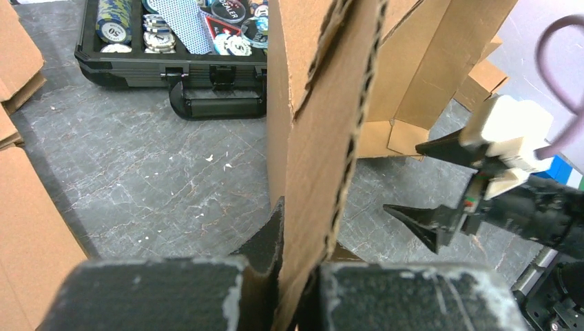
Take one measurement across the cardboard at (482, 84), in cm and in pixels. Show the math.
Real span ~ 10.3 cm
Opposite edges: (464, 107), (496, 67)
Span in the image = sqrt((496 - 464)**2 + (107 - 67)**2) = 51 px
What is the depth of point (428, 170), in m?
0.463
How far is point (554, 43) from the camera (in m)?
0.561
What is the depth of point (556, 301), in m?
0.390
